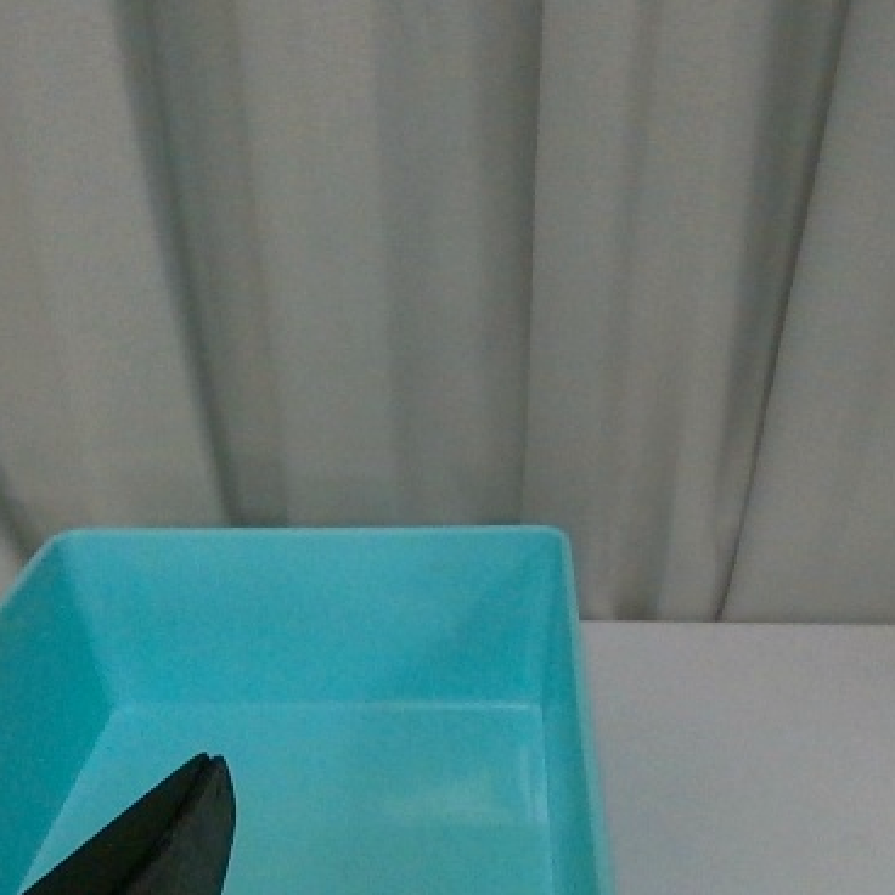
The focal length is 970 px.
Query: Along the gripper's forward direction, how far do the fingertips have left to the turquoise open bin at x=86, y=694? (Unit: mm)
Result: Looks like 294 mm.
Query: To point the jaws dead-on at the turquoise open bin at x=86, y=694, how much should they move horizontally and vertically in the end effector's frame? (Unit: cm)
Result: It's 21.7 cm to the left and 22.0 cm down in the gripper's frame.
